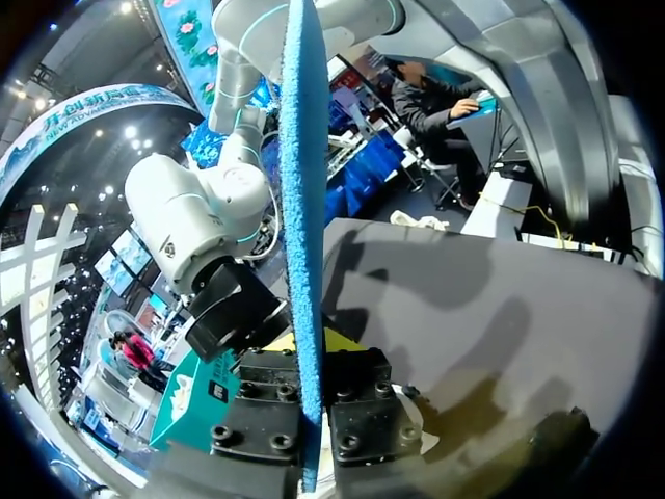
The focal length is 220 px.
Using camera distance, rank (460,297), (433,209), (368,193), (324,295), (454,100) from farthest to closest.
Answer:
(368,193) > (433,209) > (454,100) > (324,295) > (460,297)

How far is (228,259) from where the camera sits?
220mm

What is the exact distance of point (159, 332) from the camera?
422.8cm

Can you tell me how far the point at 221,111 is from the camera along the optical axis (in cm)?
41.0

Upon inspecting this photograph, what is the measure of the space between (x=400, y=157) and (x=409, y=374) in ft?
8.605

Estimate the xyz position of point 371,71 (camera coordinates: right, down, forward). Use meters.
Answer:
(1.082, -4.129, 3.805)

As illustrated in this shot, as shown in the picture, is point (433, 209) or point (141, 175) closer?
point (141, 175)

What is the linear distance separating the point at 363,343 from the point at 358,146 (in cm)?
249.9

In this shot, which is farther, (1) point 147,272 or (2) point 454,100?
(1) point 147,272

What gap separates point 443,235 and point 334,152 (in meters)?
2.401

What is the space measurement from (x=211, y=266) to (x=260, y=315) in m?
0.073

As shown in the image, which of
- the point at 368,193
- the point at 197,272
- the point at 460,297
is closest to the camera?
the point at 197,272

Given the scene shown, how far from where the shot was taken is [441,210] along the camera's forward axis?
1669 millimetres

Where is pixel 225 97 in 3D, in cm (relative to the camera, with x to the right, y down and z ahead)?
(-22.2, -34.0, 37.1)

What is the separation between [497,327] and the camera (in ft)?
0.624

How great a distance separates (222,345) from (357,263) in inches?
17.53

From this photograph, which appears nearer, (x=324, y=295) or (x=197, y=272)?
(x=197, y=272)

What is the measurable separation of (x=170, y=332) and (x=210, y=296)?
19.933 feet

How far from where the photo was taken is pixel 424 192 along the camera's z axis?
2.031 metres

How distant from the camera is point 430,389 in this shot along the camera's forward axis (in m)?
0.202

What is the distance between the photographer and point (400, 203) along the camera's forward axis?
2.279 meters

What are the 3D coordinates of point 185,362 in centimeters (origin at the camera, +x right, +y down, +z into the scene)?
(-50.2, 40.9, 59.7)

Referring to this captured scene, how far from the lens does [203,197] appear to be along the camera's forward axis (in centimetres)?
23.6
